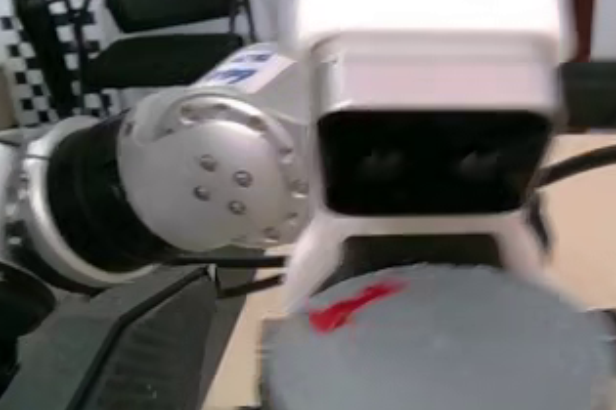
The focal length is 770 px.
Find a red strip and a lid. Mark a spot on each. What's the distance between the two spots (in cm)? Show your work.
Red strip: pixel (337, 315), depth ≈ 10.5 cm
Lid: pixel (437, 395), depth ≈ 8.8 cm
Difference across the image ≈ 1.5 cm
Depth difference = 10.5 − 8.8 = 1.7 cm
Straight-line distance = √(difference across the image² + depth difference²) = √(1.5² + 1.7²) = 2.3 cm
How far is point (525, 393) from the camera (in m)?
0.089
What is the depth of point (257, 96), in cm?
23.5
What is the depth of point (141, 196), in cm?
24.9
